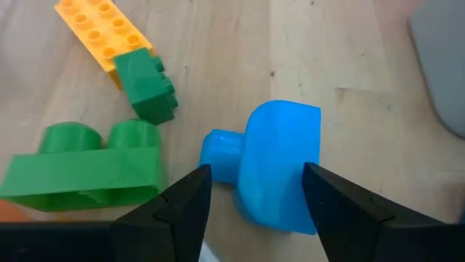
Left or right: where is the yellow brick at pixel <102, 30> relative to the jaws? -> left
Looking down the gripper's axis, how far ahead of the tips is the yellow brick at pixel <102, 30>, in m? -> approximately 0.04 m
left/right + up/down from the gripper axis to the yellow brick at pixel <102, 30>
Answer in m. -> left by 0.08 m and up by 0.06 m
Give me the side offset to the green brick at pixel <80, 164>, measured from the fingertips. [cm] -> left by 7 cm
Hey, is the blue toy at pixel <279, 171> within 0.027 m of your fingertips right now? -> yes
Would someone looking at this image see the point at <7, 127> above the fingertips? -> yes
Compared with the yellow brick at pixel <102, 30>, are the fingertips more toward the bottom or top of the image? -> bottom
